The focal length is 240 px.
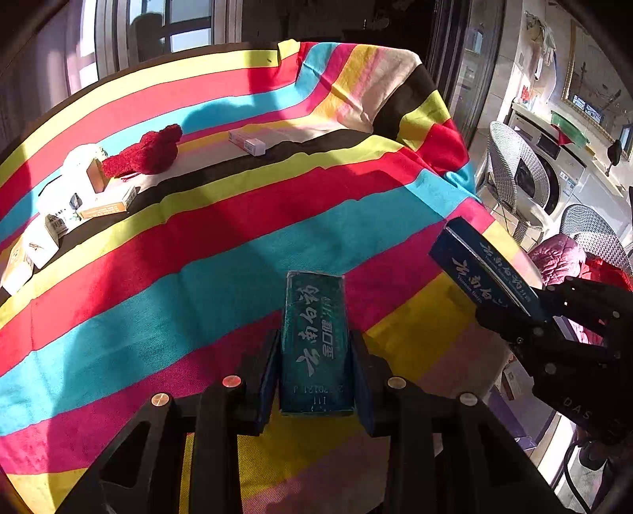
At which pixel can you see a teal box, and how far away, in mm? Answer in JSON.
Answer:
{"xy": [315, 344], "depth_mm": 101}

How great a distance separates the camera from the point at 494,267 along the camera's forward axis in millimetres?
118

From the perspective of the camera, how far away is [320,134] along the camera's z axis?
1.059ft

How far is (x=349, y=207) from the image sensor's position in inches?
8.56

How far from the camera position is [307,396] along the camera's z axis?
0.290ft

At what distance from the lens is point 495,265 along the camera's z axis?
0.119 m

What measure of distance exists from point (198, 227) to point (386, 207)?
174mm

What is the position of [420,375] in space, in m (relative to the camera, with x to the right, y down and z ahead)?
(0.065, 0.061, 0.127)

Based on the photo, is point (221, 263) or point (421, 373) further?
point (221, 263)

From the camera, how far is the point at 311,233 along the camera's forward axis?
193mm

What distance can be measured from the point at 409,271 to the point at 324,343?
10.6 centimetres

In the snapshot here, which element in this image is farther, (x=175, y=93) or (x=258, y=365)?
(x=175, y=93)

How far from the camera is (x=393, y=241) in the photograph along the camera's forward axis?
7.66 inches

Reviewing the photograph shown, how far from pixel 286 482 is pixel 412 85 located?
16.65 inches

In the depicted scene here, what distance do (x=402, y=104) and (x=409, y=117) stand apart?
2.5 centimetres

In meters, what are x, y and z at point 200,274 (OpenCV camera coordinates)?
(-0.079, 0.001, 0.159)

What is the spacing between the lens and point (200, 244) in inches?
6.94

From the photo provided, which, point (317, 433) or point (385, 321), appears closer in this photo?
point (317, 433)
